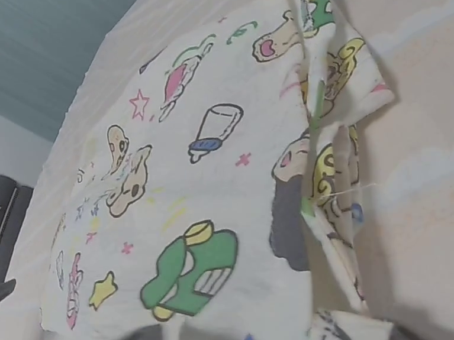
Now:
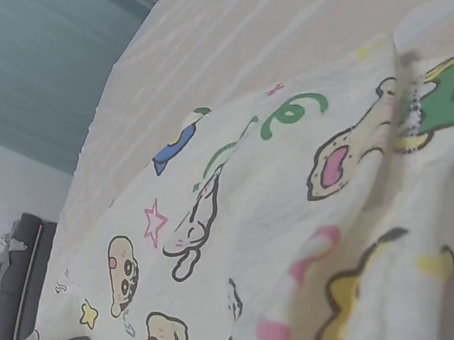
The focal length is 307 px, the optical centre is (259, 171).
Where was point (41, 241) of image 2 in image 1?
[15, 203]
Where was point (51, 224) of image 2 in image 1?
[26, 187]
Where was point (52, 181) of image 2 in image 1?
[32, 144]
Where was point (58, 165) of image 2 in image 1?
[38, 130]
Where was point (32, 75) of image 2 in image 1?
[23, 36]
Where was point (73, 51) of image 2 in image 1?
[66, 16]
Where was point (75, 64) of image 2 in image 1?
[66, 30]
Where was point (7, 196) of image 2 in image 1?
out of view
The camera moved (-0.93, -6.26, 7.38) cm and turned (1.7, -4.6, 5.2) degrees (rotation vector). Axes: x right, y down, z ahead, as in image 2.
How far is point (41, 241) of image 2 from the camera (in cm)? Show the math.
Match in image 1: (15, 203)
Lens distortion: too large to triangulate
Estimated depth ≈ 187.4 cm
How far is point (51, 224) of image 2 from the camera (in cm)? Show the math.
Match in image 1: (26, 187)
Lens distortion: too large to triangulate
Estimated depth ≈ 199.1 cm
